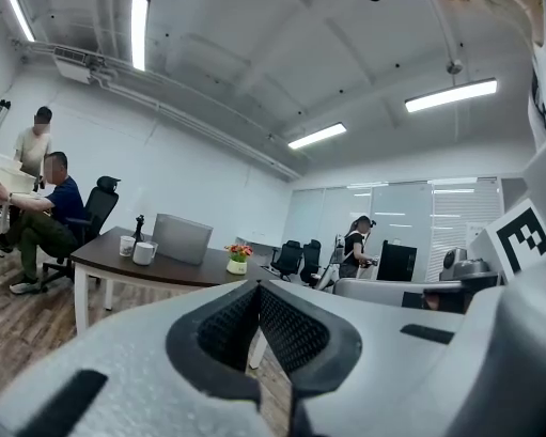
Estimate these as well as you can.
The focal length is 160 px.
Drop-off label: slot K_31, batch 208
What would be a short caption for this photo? Gripper's view of a busy office
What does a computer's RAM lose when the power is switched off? The data stored in it
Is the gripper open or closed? The gripper looks closed, with its two fingers meeting at the tips.
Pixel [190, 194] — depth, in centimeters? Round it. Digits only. 310
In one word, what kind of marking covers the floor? Woodgrain
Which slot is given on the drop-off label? K_31
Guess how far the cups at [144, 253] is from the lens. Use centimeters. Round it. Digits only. 59
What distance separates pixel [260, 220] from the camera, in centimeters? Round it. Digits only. 417
